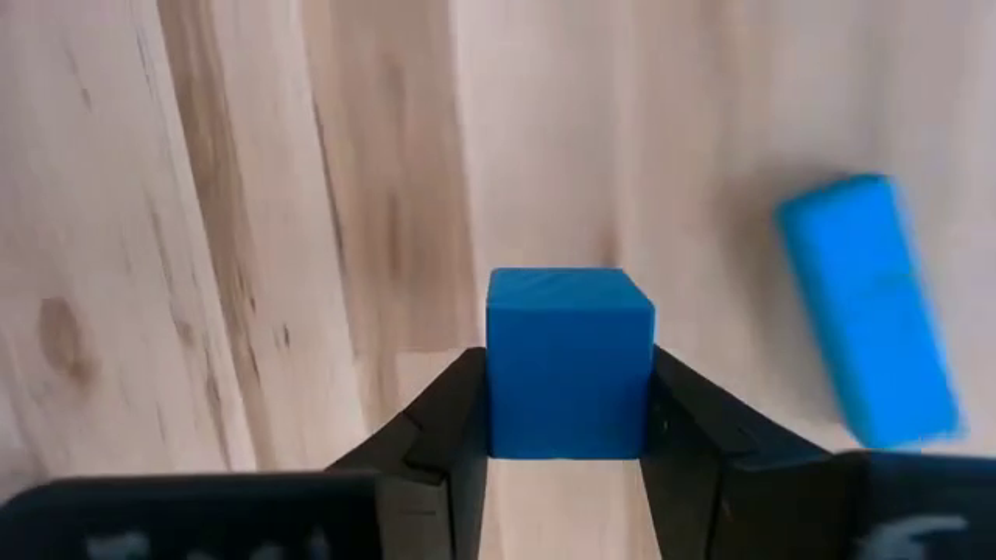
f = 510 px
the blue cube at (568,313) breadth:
0.029 meters
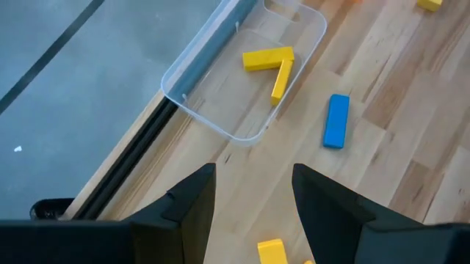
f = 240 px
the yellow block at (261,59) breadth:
0.029 meters
